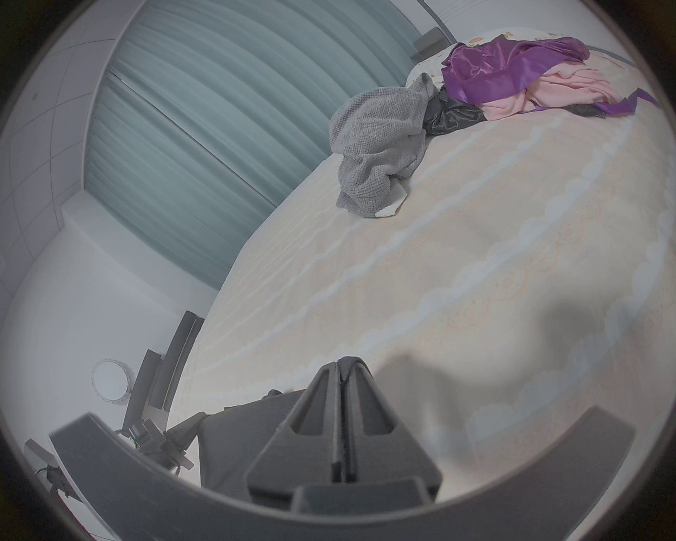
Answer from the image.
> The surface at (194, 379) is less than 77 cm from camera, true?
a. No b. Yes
b. Yes
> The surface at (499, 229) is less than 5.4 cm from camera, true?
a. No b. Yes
a. No
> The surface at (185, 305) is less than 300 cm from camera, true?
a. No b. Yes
b. Yes
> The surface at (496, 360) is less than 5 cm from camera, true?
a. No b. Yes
a. No
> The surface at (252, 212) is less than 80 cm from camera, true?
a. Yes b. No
b. No
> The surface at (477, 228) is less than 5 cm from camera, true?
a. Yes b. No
b. No
